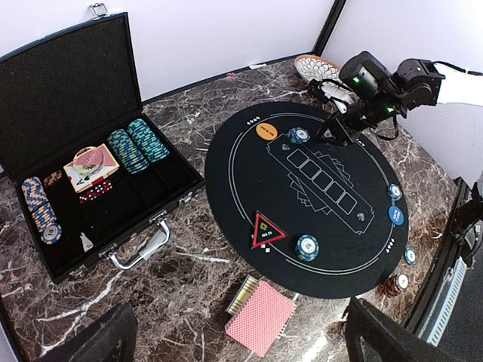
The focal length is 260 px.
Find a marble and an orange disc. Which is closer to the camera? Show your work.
Marble: pixel (179, 292), depth ≈ 35.6 cm
Orange disc: pixel (267, 132), depth ≈ 56.5 cm
Compare the depths: 35.6 < 56.5
Answer: marble
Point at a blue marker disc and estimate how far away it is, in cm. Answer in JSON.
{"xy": [396, 216], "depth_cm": 50.7}
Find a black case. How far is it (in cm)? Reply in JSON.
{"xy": [69, 90], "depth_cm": 35.7}
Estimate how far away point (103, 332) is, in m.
0.067
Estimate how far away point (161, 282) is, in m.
0.358
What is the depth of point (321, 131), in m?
0.523
